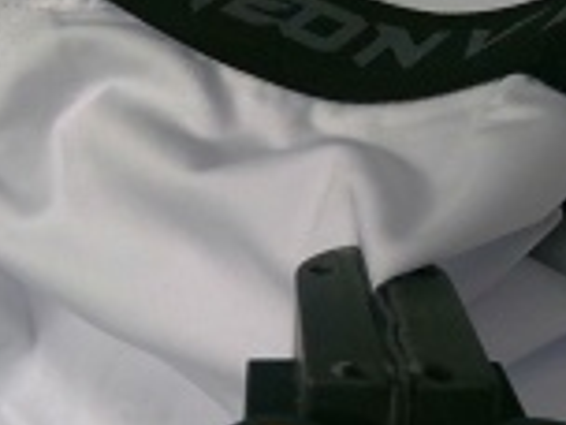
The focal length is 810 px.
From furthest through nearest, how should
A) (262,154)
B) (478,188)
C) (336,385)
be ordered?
1. (262,154)
2. (478,188)
3. (336,385)

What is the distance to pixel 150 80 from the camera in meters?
0.163

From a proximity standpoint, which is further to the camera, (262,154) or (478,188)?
(262,154)

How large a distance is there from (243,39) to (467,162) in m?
0.068

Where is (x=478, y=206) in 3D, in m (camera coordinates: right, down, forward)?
(0.026, -0.001, 0.108)

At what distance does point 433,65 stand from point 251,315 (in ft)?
0.175

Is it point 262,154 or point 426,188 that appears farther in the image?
point 262,154

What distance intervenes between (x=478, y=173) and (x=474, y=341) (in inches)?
1.32

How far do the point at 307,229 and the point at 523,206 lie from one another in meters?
0.031

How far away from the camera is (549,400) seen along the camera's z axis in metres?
0.132

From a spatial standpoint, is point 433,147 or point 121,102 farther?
point 121,102

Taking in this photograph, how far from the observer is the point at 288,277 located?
122 millimetres

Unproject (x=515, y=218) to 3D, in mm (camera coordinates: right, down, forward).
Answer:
(32, 1, 110)

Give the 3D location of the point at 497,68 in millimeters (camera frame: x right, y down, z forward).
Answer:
(33, -22, 126)

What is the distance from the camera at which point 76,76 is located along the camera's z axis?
0.167 m

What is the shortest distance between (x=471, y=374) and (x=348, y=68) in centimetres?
8.4

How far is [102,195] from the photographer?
154 millimetres

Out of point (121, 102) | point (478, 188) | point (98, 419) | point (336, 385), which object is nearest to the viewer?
point (336, 385)

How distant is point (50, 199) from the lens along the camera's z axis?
16.2cm

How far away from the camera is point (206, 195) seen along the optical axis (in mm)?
138

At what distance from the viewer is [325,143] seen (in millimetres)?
129

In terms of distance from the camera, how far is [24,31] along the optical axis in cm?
17.1

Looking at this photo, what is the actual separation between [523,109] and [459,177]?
1.4 centimetres
